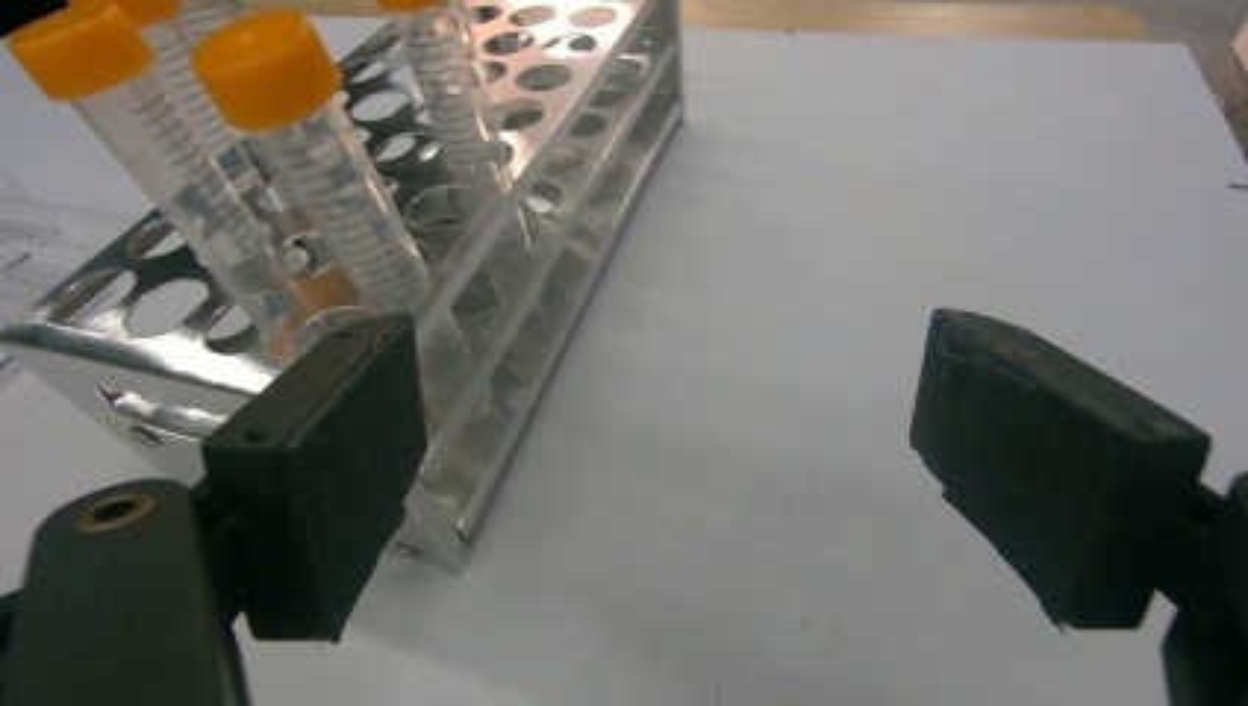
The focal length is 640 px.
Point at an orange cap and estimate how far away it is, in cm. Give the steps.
Position in the image: (266, 69)
Opposite edges: (216, 100), (318, 41)
Span in pixels = sqrt((318 - 216)**2 + (100 - 41)**2) = 118 px
Actual span ~ 2.0 cm
Depth = focal length * actual span / span in pixels = 640 * 2.0 / 118 = 10.8 cm
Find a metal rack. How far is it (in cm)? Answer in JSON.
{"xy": [584, 57], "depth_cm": 21.4}
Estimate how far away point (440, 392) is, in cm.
16.2
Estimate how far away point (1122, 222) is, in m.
0.242
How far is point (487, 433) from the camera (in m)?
0.183
